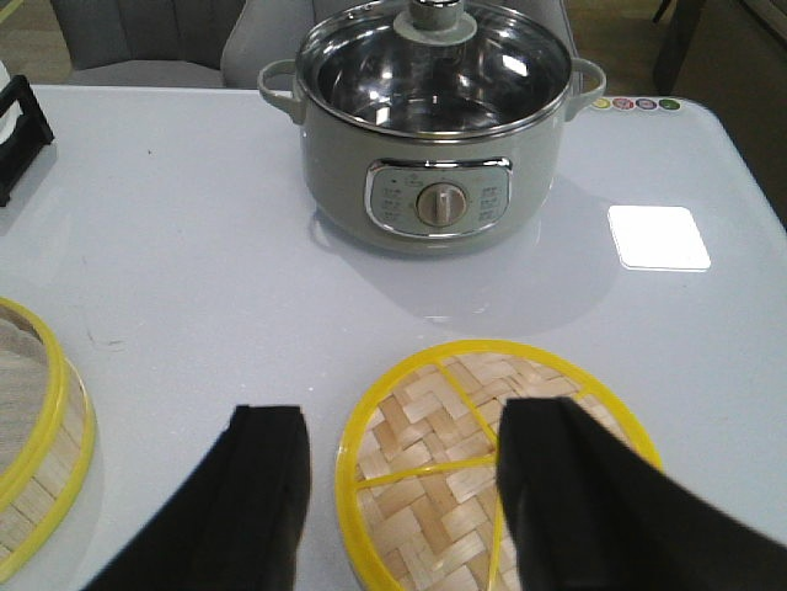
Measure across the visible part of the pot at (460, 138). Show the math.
True span ≈ 25.2 cm
Edges: (299, 51), (550, 185)
Span in pixels = √((550 − 299)² + (185 − 51)²) = 285 px
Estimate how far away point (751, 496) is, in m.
0.42
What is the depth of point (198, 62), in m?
1.40
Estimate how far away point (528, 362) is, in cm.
46.4
